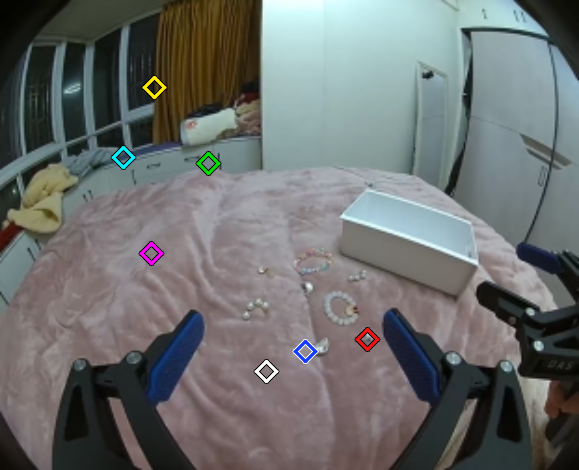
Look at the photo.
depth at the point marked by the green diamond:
156.3 centimetres
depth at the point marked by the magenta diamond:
38.2 centimetres
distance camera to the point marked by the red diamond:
30.4 centimetres
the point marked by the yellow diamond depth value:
149.9 centimetres
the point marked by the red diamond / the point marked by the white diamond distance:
15.7 centimetres
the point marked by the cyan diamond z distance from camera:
152.5 centimetres
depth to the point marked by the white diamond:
25.2 centimetres
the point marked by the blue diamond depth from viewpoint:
28.5 centimetres
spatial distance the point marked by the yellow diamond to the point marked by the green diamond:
125.9 centimetres
